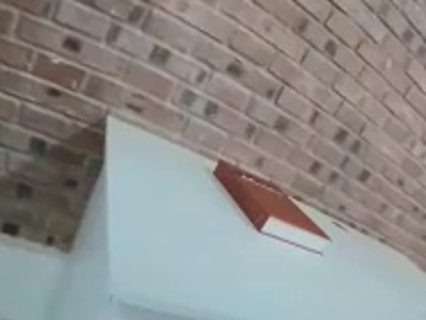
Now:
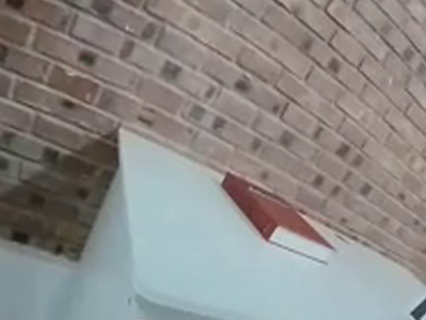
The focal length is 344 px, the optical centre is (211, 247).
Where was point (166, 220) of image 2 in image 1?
[150, 213]
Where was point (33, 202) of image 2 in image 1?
[21, 193]
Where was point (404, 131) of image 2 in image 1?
[403, 115]
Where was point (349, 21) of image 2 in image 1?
[345, 2]
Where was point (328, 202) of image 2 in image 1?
[326, 188]
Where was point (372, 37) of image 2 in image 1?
[369, 18]
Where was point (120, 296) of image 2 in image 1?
[102, 293]
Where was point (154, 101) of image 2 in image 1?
[143, 87]
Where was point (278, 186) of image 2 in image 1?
[273, 172]
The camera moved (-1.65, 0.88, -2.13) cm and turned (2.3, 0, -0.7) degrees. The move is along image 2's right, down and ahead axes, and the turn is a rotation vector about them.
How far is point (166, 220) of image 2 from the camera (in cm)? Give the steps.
In image 1: (150, 213)
Lens distortion: small
With the camera's turn undone = (150, 213) rotated by (-2.3, 0, 0.7) degrees = (151, 226)
Shift in x = 151 − 166 = -15 px
Pixels from centre = 151 − 211 = -60 px
Depth = (focal length × move right − pixels from centre × move ahead) ÷ shift = (344 × (-1.65) − (-60) × (-2.13)) ÷ (-15) = (-567.6 − 127.8) ÷ (-15) = -695.4 ÷ (-15) = 46.4 cm
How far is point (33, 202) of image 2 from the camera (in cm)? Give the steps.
In image 1: (21, 193)
Lens distortion: too large to triangulate
Depth ≈ 81.9 cm
